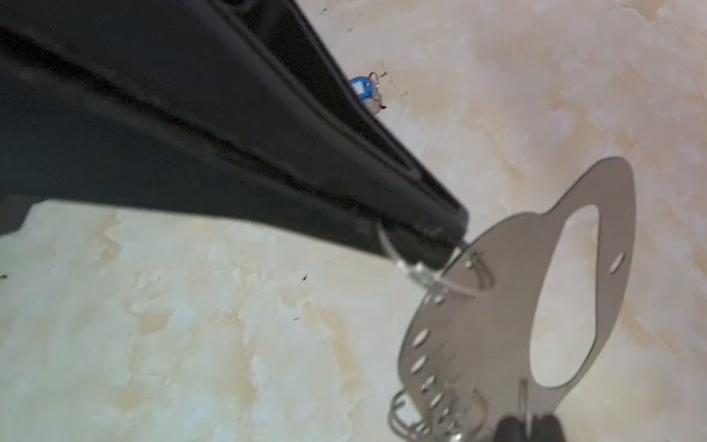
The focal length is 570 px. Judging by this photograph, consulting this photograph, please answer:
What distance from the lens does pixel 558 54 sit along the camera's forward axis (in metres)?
0.373

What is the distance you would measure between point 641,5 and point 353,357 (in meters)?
0.296

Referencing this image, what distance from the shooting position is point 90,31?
0.091m

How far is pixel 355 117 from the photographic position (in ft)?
0.395

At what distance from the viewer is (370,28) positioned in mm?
448

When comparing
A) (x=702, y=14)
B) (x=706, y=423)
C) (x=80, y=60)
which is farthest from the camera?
(x=702, y=14)

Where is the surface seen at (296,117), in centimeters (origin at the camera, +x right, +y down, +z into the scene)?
(-0.8, -1.6, 9.7)

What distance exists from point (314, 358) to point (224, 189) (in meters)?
0.245

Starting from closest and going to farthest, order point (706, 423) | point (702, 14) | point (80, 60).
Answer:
1. point (80, 60)
2. point (706, 423)
3. point (702, 14)

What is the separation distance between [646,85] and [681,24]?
0.203 feet

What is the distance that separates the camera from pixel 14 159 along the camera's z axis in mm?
98

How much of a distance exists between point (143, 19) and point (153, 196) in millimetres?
25

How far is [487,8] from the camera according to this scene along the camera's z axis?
1.372 ft

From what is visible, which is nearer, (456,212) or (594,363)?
(456,212)

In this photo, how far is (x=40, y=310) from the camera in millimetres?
416

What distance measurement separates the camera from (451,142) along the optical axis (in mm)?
370

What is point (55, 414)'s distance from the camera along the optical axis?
0.376 m

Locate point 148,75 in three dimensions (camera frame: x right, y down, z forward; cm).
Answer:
(-2.8, -2.1, 9.4)

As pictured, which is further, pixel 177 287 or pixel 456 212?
pixel 177 287

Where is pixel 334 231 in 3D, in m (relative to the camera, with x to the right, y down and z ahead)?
(-0.002, 0.001, 0.104)

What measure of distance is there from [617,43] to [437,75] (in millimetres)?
131

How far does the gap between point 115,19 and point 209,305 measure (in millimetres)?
296
